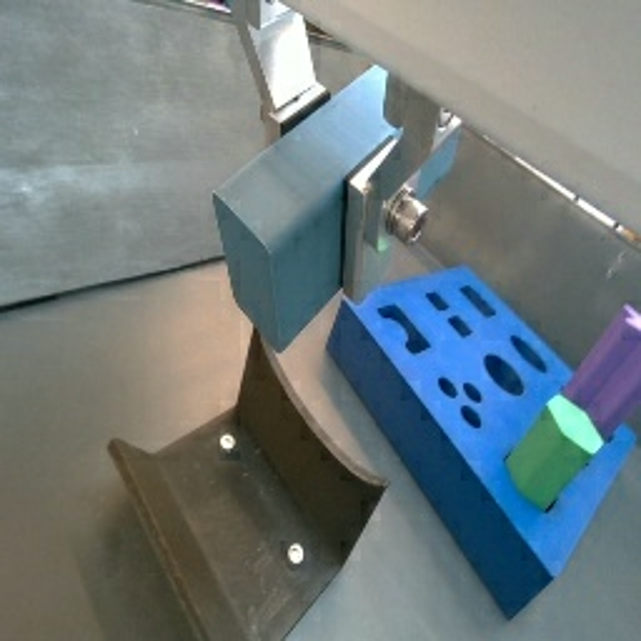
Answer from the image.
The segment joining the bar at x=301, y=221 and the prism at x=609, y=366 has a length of 30 centimeters.
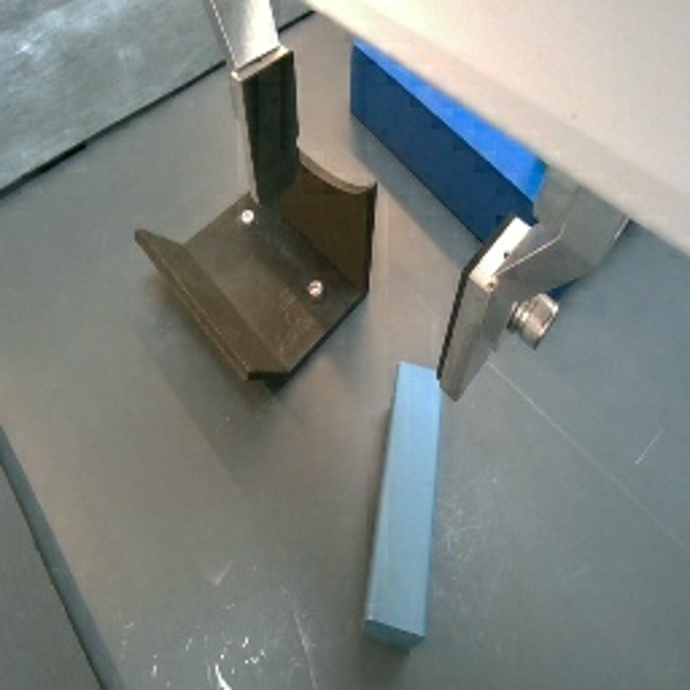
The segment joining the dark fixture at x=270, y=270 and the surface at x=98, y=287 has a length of 13 centimeters.
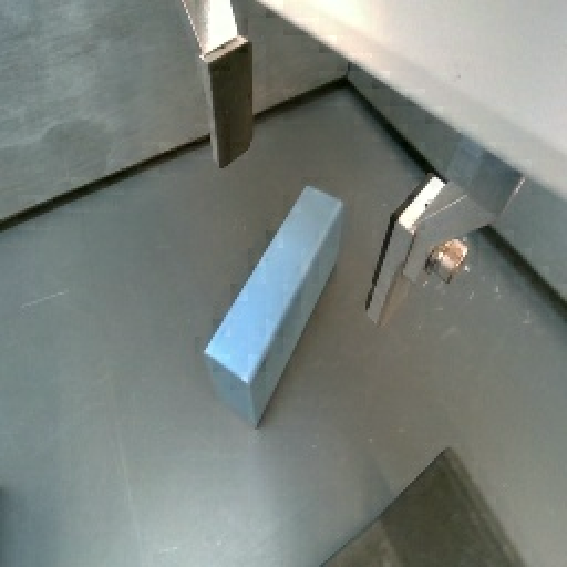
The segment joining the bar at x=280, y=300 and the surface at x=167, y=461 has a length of 8 centimeters.
